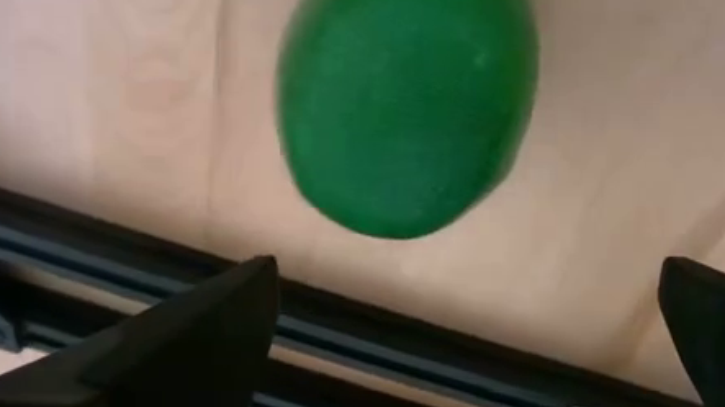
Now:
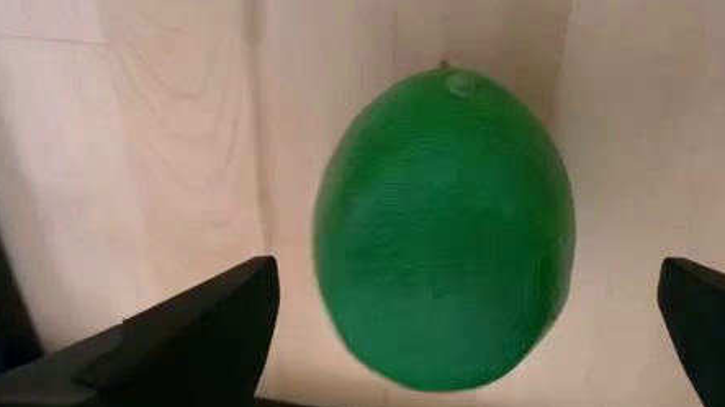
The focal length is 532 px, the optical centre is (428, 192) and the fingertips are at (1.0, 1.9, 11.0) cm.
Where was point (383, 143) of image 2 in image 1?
out of view
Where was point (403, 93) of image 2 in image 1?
out of view
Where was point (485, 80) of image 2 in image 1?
out of view
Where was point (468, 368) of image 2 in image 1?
[408, 213]
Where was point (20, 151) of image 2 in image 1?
out of view
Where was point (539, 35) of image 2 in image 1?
out of view
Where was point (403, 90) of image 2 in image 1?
out of view
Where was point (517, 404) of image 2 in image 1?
[433, 285]
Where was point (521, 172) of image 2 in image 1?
[502, 26]
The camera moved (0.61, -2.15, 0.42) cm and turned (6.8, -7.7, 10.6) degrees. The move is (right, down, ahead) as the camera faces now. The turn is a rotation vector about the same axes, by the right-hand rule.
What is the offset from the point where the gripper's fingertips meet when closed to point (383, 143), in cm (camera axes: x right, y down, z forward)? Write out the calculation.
Same point in image 1: out of view, so can't triangulate
Estimated depth ≈ 11.4 cm
Right of the camera = (x − centre x) × depth / focal length = (383 − 428) × 11.4 / 532 = -1.0 cm
Down from the camera = (y − centre y) × depth / focal length = (143 − 192) × 11.4 / 532 = -1.1 cm
Offset = (right, down, depth) − fingertips = (-1.0, -1.1, 11.4) − (1.0, 1.9, 11.0) = (-2.0, -3.0, 0.4) cm
Between the fingers? no
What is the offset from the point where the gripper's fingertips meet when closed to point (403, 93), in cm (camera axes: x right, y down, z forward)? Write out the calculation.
Same point in image 1: out of view, so can't triangulate
Estimated depth ≈ 12.0 cm
Right of the camera = (x − centre x) × depth / focal length = (403 − 428) × 12.0 / 532 = -0.6 cm
Down from the camera = (y − centre y) × depth / focal length = (93 − 192) × 12.0 / 532 = -2.2 cm
Offset = (right, down, depth) − fingertips = (-0.6, -2.2, 12.0) − (1.0, 1.9, 11.0) = (-1.6, -4.1, 1.0) cm
Between the fingers? no
